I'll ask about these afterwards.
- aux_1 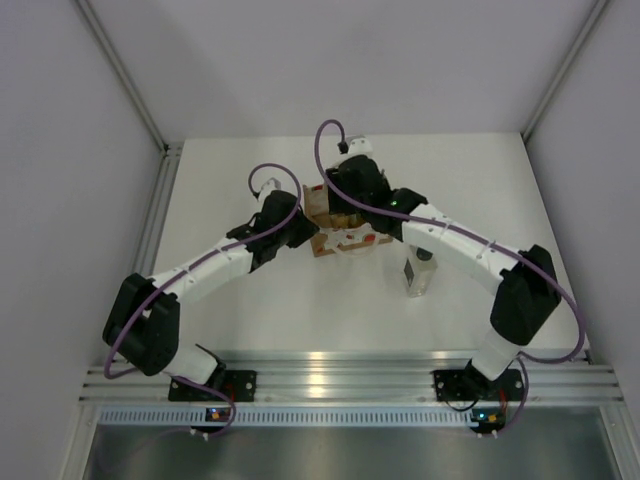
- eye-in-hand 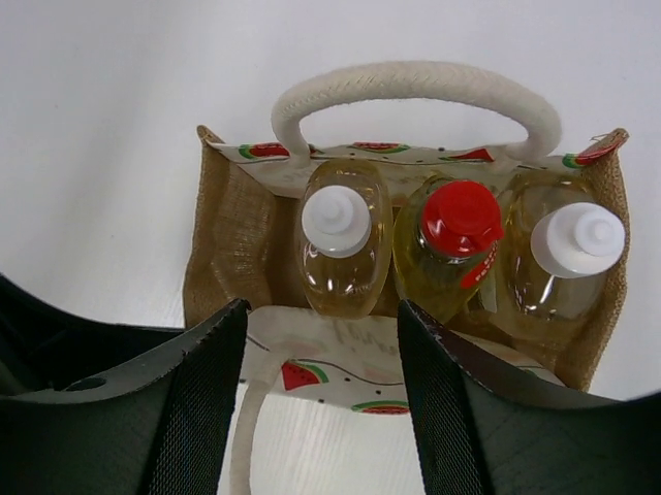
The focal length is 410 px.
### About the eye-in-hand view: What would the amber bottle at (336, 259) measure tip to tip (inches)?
That's around 3.3 in.

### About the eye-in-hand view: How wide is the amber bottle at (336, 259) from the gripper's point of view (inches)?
Best guess: 1.9 in.

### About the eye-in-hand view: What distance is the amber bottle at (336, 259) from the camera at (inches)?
It's about 7.7 in away.

